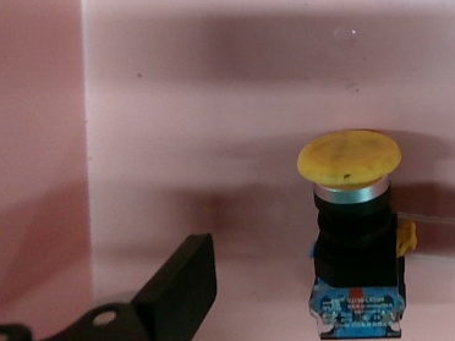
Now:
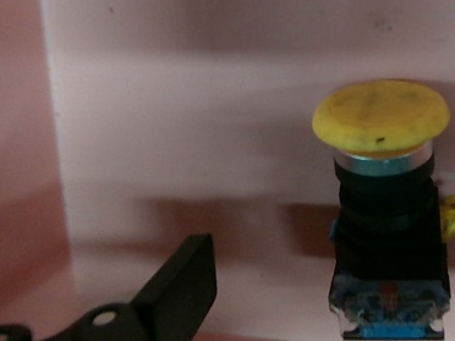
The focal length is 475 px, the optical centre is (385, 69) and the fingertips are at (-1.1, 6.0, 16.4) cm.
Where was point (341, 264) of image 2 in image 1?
[319, 276]
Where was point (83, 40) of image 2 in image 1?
[111, 77]
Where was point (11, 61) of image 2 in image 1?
[58, 91]
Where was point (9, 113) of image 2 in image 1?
[53, 132]
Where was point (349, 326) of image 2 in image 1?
[325, 328]
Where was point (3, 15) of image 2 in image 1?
[55, 55]
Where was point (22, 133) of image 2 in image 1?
[61, 150]
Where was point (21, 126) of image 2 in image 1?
[61, 144]
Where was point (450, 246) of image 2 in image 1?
[406, 259]
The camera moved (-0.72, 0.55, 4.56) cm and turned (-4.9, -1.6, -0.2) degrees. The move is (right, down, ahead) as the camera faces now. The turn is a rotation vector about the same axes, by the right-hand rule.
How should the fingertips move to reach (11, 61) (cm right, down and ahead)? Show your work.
Match in image 1: (58, 91)
Lens distortion: small
Without the rotation = (58, 91) rotated by (4.9, 1.6, 0.2) degrees = (77, 49)
Parallax in x = 77 - 11 = 66 px
Pixels from centre = 77 - 385 = -308 px
Depth = (focal length * move right - pixels from centre * move ahead) / parallax = (475 * (-0.72) - (-308) * 4.56) / 66 = (-342 - (-1404.48)) / 66 = 1062.48 / 66 = 16.1 cm
Right of the camera ~ -12.9 cm
Down from the camera ~ -0.3 cm
Offset = (right, down, depth) - fingertips = (-12.9, -0.3, 16.1) - (-1.1, 6.0, 16.4) = (-11.8, -6.3, -0.3) cm
Between the fingers? no
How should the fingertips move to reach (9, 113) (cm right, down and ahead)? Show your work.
Match in image 1: (53, 132)
Lens distortion: small
Without the rotation = (53, 132) rotated by (4.9, 1.6, 0.2) degrees = (75, 89)
Parallax in x = 75 - 9 = 66 px
Pixels from centre = 75 - 385 = -310 px
Depth = (focal length * move right - pixels from centre * move ahead) / parallax = (475 * (-0.72) - (-310) * 4.56) / 66 = (-342 - (-1413.6)) / 66 = 1071.6 / 66 = 16.2 cm
Right of the camera ~ -13.0 cm
Down from the camera ~ 1.5 cm
Offset = (right, down, depth) - fingertips = (-13.0, 1.5, 16.2) - (-1.1, 6.0, 16.4) = (-11.9, -4.5, -0.2) cm
Between the fingers? no
